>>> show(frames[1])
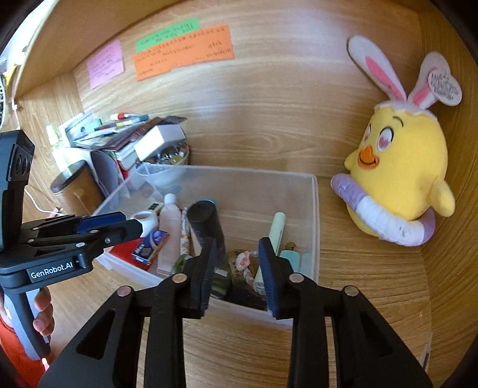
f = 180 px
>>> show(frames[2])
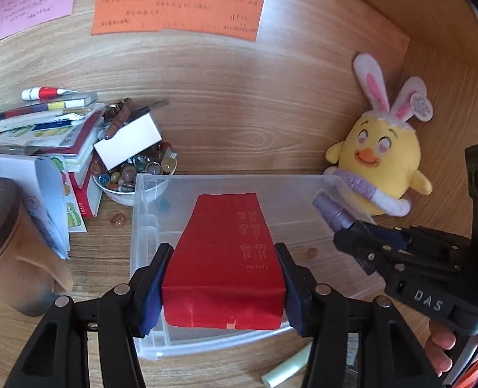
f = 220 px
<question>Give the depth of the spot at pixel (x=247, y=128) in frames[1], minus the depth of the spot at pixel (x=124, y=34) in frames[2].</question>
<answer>5.0 inches</answer>
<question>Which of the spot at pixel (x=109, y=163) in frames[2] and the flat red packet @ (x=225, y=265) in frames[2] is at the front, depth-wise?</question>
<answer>the flat red packet @ (x=225, y=265) in frames[2]</answer>
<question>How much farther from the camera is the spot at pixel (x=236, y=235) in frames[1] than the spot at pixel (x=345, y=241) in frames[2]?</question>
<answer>3.4 inches</answer>
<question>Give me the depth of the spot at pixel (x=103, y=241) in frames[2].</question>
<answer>8.3 inches</answer>
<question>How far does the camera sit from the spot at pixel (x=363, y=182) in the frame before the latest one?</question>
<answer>6.7 inches</answer>
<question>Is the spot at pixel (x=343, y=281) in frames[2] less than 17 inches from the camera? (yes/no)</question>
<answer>yes</answer>
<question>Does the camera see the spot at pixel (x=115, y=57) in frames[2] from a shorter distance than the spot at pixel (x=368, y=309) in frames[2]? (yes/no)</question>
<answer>no</answer>
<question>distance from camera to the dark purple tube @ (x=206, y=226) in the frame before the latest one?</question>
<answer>5.8 inches</answer>
